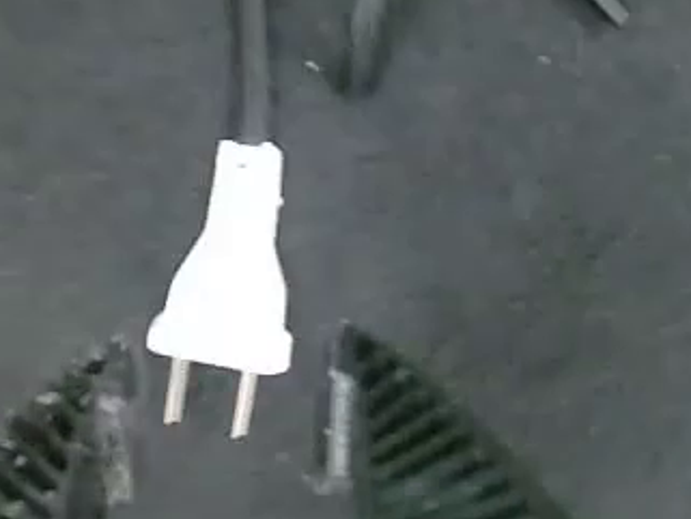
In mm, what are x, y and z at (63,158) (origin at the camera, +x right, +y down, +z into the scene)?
(-48, -17, 162)

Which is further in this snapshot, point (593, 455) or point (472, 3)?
point (593, 455)

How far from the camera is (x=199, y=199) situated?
17.1 centimetres

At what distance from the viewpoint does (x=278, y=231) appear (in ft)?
0.581

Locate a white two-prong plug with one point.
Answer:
(229,274)

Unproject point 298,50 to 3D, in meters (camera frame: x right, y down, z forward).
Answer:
(-0.008, -0.035, 0.163)

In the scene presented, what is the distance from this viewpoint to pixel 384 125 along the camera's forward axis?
0.173 m

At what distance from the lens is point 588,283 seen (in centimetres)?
19.7

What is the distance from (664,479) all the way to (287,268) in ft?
0.335

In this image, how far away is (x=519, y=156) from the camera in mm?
181

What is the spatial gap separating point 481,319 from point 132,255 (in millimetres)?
69

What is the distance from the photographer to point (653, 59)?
0.178 metres

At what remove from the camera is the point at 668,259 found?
0.199 meters

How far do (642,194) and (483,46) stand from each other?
0.147 feet

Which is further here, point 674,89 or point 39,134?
point 674,89

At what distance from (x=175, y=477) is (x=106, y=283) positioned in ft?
0.155

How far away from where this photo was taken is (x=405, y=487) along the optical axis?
0.103m

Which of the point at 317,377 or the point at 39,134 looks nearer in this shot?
the point at 39,134
